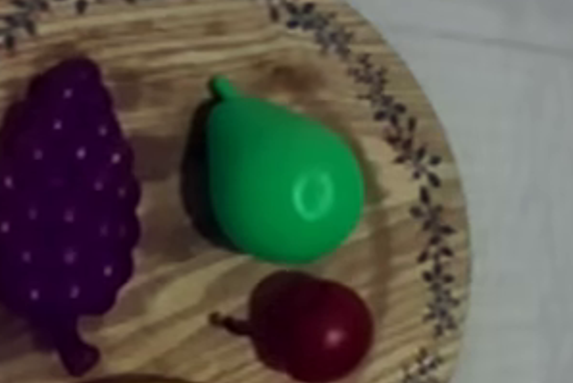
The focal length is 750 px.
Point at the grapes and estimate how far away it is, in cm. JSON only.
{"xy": [52, 204], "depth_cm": 30.8}
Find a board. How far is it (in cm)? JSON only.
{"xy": [164, 328], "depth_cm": 36.7}
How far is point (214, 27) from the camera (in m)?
0.367
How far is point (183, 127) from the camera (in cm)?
36.7
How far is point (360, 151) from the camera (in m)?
0.387
